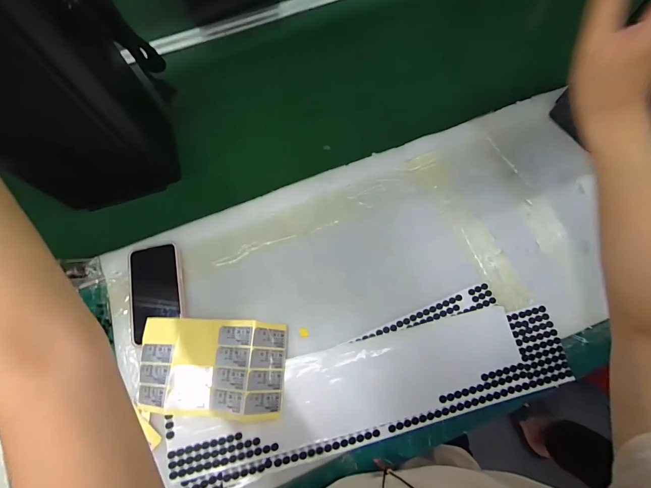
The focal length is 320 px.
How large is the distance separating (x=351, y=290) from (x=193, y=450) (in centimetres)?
29.7

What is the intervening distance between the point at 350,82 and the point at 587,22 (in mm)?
470

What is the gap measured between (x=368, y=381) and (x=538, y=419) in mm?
862

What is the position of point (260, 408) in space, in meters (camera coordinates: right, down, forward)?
(-0.082, 0.208, 0.403)

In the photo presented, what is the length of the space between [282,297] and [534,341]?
0.367 m

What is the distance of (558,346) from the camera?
0.449m

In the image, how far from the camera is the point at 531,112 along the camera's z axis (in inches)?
21.96

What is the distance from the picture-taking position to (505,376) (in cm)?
43.7

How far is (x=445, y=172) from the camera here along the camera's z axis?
21.19 inches

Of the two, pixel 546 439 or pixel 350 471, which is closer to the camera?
pixel 350 471

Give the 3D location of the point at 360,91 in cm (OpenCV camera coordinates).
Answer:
(7.2, -31.5, 65.7)

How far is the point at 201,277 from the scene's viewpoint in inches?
19.12

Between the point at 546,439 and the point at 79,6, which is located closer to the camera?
the point at 79,6

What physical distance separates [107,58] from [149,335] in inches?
14.34

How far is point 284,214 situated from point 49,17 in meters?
0.344

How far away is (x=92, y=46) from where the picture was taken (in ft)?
1.196

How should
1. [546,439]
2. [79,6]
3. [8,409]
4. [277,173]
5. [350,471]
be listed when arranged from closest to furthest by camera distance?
1. [8,409]
2. [79,6]
3. [350,471]
4. [277,173]
5. [546,439]

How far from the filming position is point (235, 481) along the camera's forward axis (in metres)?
0.400

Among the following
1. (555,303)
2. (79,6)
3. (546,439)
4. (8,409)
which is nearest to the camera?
(8,409)

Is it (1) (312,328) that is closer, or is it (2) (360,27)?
(1) (312,328)

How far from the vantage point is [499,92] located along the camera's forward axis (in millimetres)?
609

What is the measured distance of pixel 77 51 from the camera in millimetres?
353

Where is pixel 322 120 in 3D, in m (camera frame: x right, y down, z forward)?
(-0.007, -0.255, 0.658)
